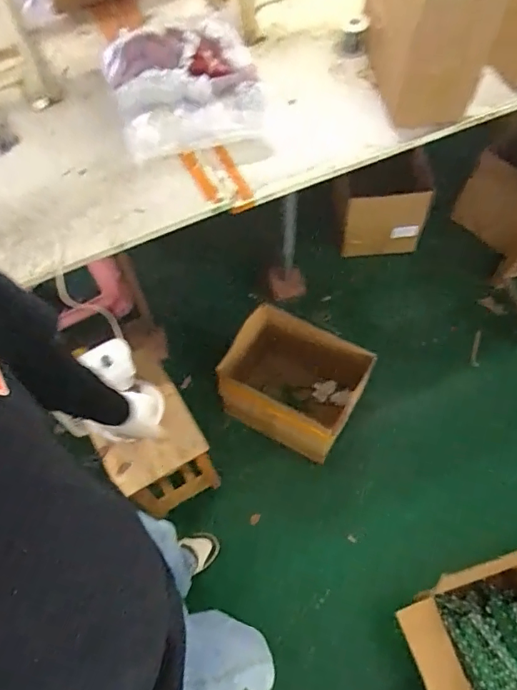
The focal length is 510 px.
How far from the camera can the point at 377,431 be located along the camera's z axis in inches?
58.99

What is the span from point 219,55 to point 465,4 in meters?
0.455

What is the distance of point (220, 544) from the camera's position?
131.4 centimetres

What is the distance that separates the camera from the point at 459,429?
1.521 metres

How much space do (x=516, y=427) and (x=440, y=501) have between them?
350 mm

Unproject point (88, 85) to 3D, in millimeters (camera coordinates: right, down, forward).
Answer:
(-363, -544, 1135)

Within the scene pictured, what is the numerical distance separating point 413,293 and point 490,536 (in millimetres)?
785

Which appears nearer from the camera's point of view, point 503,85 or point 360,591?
point 503,85

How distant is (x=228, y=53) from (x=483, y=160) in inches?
31.91

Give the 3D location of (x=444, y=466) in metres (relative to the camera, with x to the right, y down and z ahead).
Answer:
(0.553, 0.369, 1.486)

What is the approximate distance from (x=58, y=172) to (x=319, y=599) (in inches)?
46.20

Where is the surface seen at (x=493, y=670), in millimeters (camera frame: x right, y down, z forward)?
(537, 746, 1098)

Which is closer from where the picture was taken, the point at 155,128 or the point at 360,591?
the point at 155,128

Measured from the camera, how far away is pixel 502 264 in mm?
1637

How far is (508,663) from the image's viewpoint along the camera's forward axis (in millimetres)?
1101

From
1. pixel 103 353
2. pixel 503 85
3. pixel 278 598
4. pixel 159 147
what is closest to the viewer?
pixel 103 353

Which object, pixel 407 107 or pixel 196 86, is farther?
pixel 407 107

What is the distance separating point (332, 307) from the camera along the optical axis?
1.639 meters

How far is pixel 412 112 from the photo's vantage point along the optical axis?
119.6 centimetres

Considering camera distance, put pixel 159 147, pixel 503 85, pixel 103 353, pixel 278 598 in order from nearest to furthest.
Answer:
pixel 103 353, pixel 159 147, pixel 503 85, pixel 278 598

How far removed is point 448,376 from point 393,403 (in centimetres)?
18.6

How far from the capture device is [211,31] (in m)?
1.166

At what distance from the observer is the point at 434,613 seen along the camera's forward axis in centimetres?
115.0
